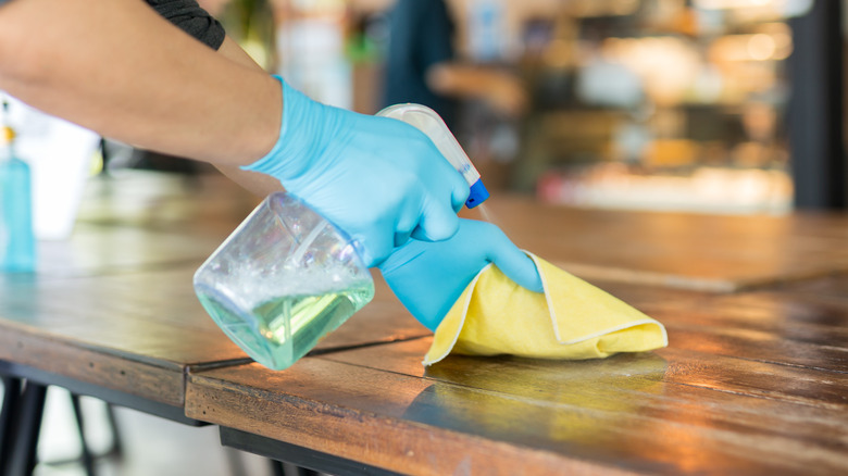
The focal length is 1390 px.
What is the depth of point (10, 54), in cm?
91.1
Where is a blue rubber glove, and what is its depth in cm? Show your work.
Pixel: (365, 175)
Opposite edges: (281, 129), (457, 223)
Size in pixels = √((457 − 281)² + (223 − 129)²) = 200 px
Physical size ≈ 14.9 cm
Distance = focal length × physical size / size in pixels = 1390 × 14.9 / 200 = 103.6 cm
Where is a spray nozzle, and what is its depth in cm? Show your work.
Pixel: (441, 143)
Opposite edges: (404, 104), (488, 197)
Size in pixels = √((488 − 404)² + (197 − 104)²) = 125 px
Physical size ≈ 10.0 cm
Distance = focal length × physical size / size in pixels = 1390 × 10.0 / 125 = 111.2 cm
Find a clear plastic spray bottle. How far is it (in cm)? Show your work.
Pixel: (301, 265)
Opposite edges: (223, 330), (451, 137)
Size in pixels = √((451 − 223)² + (330 − 137)²) = 299 px
Physical size ≈ 21.6 cm
Distance = focal length × physical size / size in pixels = 1390 × 21.6 / 299 = 100.4 cm
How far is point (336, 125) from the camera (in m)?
1.05
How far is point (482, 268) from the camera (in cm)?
112.3
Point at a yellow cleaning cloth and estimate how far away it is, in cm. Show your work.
Pixel: (541, 321)
Opposite edges: (446, 318), (663, 327)
Size in pixels = √((663 − 446)² + (327 − 318)²) = 217 px
Physical size ≈ 17.3 cm
Distance = focal length × physical size / size in pixels = 1390 × 17.3 / 217 = 110.8 cm
